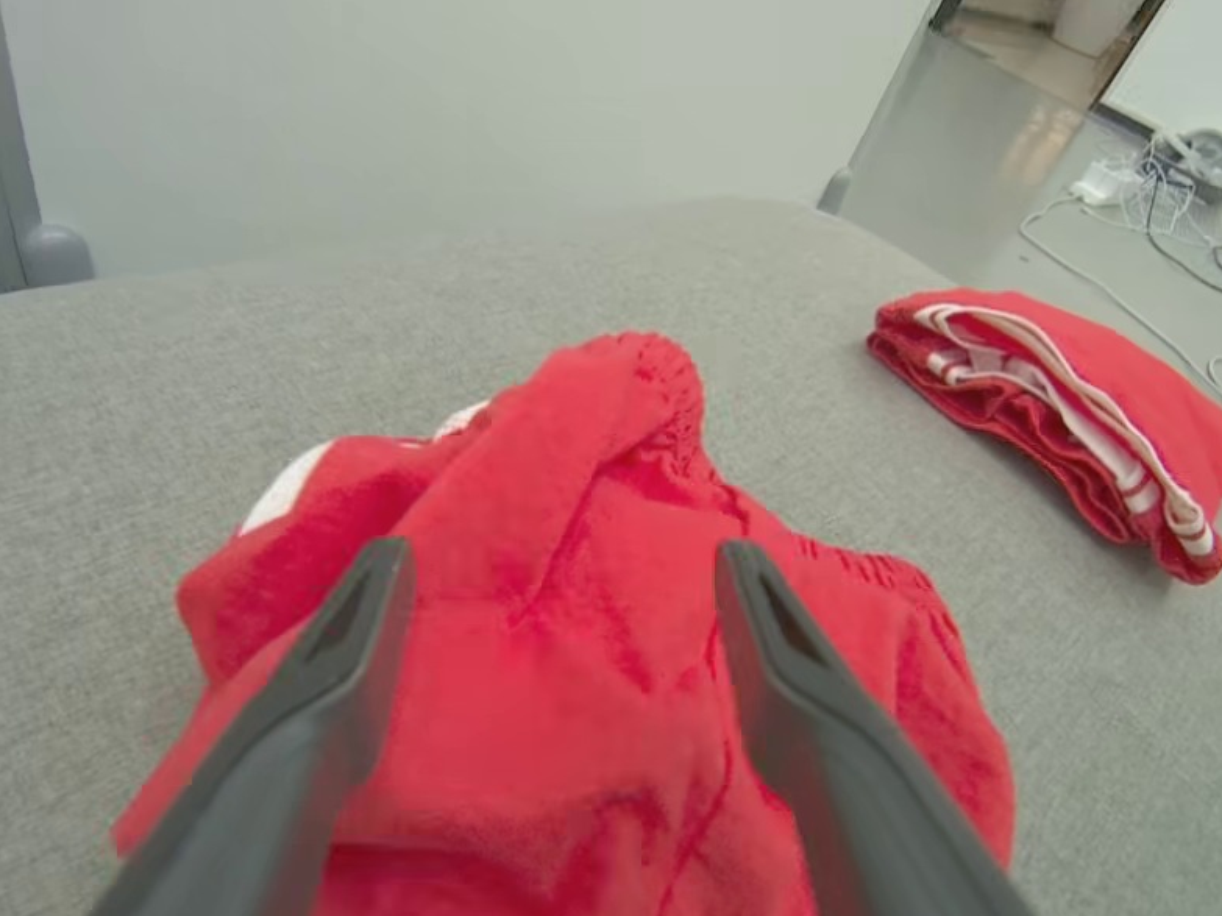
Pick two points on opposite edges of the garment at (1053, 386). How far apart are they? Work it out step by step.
True size ≈ 15.2 cm
Edges: (931, 292), (1216, 512)
Size in the image = sqrt((1216 - 931)^2 + (512 - 292)^2) = 360 px
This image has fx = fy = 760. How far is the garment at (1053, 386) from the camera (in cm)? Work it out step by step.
Depth = focal length * true size / size in the image = 760 * 15.2 / 360 = 32.1 cm
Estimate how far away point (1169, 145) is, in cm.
269.0
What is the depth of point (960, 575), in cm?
28.0
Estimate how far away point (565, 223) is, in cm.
43.4
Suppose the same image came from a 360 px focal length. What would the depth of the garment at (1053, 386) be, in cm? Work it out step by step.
Depth = focal length * true size / size in the image = 360 * 15.2 / 360 = 15.2 cm
